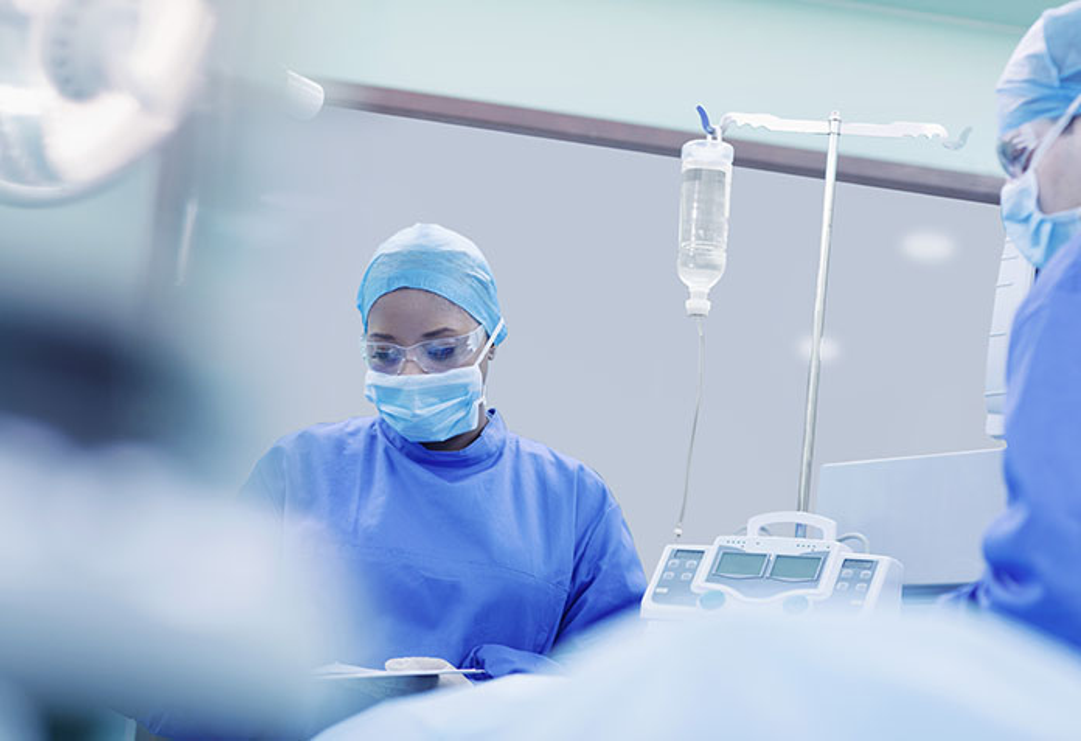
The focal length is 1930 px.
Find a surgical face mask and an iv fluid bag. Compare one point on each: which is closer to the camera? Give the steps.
Surgical face mask: at (431, 400), depth: about 266.3 cm
Iv fluid bag: at (704, 216), depth: about 301.1 cm
Depths: 266.3 < 301.1
Closer to the camera: surgical face mask
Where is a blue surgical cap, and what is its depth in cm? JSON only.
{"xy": [434, 272], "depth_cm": 267.7}
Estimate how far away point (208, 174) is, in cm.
135.4
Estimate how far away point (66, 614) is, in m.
1.313
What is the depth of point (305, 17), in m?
1.344
